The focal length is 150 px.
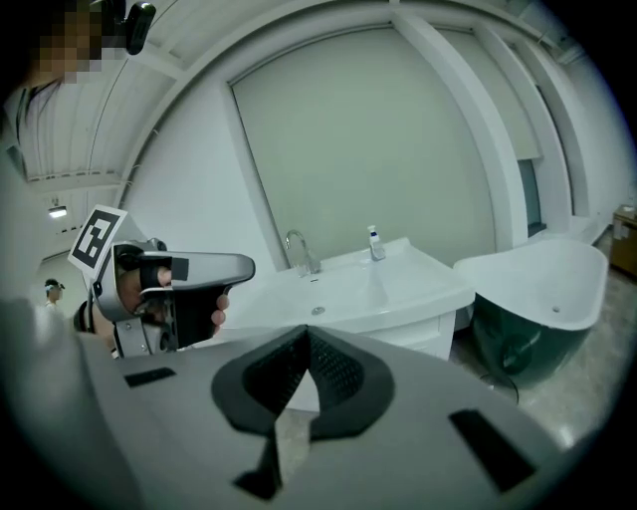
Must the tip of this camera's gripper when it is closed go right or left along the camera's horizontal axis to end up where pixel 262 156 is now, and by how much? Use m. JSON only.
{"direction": "left", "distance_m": 0.346}

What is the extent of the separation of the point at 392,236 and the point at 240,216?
0.926 meters

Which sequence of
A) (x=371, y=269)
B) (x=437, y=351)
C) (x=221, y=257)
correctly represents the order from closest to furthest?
(x=221, y=257)
(x=437, y=351)
(x=371, y=269)

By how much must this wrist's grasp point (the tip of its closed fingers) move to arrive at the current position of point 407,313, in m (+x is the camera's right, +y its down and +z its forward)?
(0.212, 0.077, 0.179)

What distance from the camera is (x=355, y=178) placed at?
795 mm

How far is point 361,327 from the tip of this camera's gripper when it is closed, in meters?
0.269

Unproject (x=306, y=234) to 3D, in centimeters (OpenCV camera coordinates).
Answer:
(-5.3, -12.5, 95.1)

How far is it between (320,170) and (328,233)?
0.385m

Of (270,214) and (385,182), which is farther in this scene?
(270,214)

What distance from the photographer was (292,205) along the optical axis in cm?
92.4

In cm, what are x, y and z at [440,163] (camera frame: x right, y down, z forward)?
(73.8, -52.9, 64.3)

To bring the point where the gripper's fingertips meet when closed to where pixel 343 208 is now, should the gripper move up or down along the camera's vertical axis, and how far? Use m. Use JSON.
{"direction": "up", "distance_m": 0.322}

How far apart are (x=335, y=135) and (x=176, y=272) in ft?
3.287

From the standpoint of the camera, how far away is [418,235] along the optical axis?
2.569ft

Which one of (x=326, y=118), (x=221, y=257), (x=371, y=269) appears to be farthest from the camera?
(x=326, y=118)

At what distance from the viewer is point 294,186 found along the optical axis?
2.921 ft

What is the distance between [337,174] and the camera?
2.666ft

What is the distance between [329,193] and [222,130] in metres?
0.844

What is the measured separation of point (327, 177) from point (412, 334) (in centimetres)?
85.2

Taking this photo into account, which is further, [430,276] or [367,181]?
[367,181]

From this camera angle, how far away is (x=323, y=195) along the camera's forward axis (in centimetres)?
86.3

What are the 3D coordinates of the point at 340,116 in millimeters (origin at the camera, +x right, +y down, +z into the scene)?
(161, -835, 709)

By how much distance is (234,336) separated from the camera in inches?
17.85

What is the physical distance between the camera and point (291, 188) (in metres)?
0.898

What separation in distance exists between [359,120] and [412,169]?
16.84 inches

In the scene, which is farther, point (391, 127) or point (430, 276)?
point (391, 127)

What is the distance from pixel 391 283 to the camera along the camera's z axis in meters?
0.433
